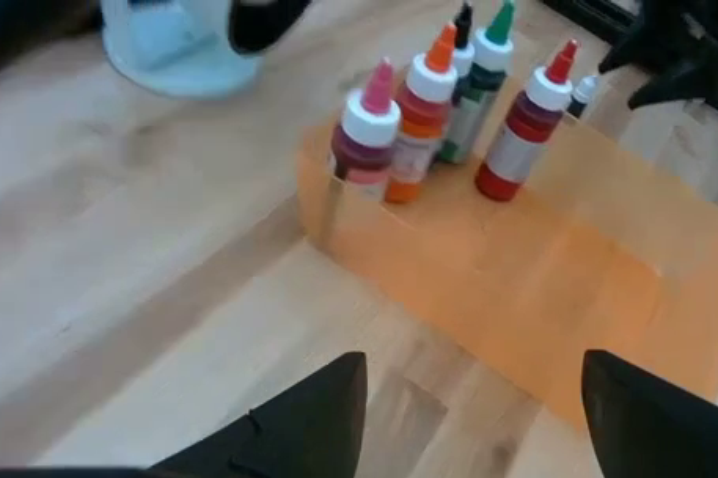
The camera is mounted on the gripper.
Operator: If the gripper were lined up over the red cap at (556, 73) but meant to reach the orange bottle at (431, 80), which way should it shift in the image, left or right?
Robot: left
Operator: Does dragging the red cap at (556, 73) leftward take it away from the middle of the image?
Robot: no
